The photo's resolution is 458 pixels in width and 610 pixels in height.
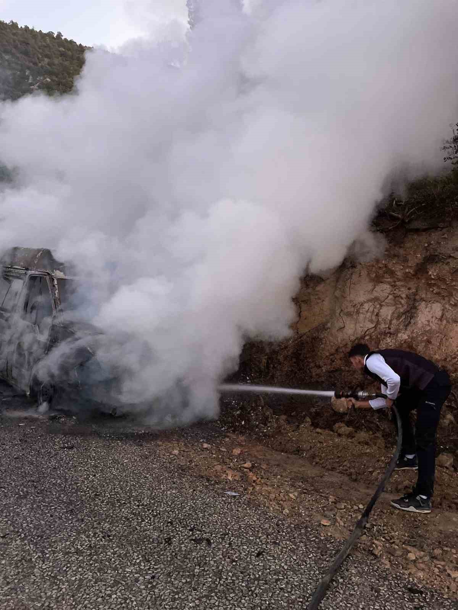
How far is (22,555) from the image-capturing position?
257 cm

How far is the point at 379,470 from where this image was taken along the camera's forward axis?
380 centimetres

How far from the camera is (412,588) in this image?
2.44 meters

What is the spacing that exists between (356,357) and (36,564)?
2539 millimetres

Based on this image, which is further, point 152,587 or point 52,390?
point 52,390

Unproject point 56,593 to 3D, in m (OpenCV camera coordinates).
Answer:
(-0.89, 1.49, 2.28)

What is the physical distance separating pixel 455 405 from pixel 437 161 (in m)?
2.76

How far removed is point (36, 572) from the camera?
2434 millimetres

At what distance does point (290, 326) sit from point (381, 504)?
2491 mm

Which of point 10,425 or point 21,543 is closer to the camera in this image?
point 21,543

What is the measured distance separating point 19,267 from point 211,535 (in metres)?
4.22

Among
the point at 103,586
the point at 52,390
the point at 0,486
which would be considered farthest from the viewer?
the point at 52,390

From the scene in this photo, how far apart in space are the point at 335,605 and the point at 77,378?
10.7 feet

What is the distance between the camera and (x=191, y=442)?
424 centimetres

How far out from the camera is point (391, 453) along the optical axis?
13.3 feet

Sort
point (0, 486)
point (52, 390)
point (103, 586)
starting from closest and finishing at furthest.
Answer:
point (103, 586)
point (0, 486)
point (52, 390)

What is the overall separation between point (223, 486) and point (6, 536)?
59.3 inches

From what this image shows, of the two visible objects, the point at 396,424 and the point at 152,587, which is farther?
the point at 396,424

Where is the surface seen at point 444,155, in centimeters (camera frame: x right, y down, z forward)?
(245, -170, 505)

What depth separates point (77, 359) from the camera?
15.2ft

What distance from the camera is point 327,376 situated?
512 centimetres

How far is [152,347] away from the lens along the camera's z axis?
468 cm

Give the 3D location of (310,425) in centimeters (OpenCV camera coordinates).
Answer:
(84, 125, 461)
